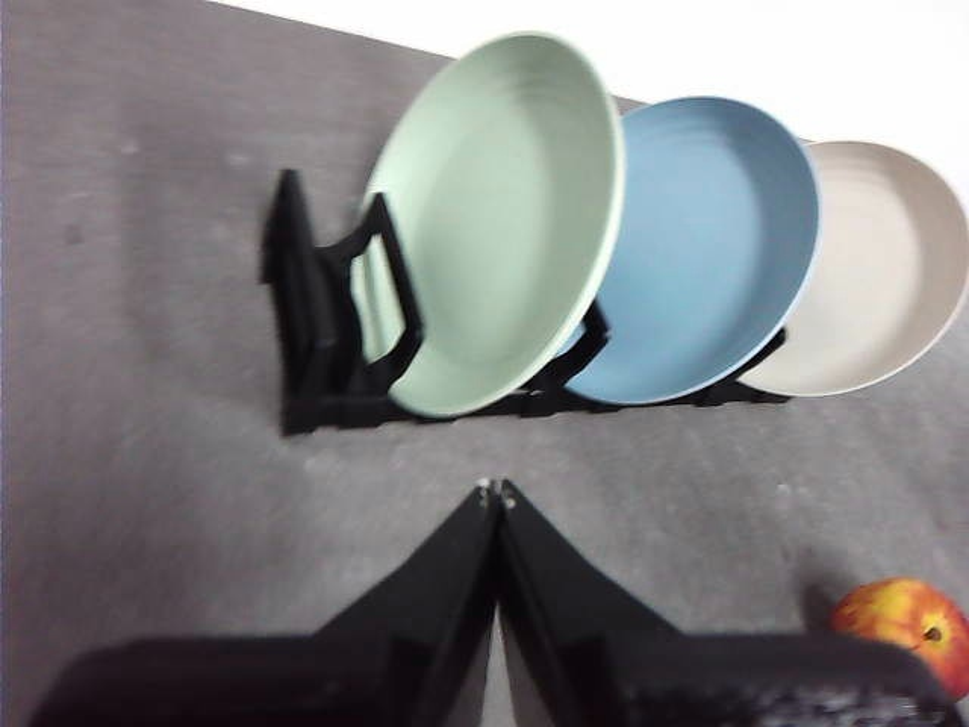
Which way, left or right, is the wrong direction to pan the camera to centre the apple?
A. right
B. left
B
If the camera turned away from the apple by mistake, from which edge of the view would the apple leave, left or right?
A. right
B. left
A
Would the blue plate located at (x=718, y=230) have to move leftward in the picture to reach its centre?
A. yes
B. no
A
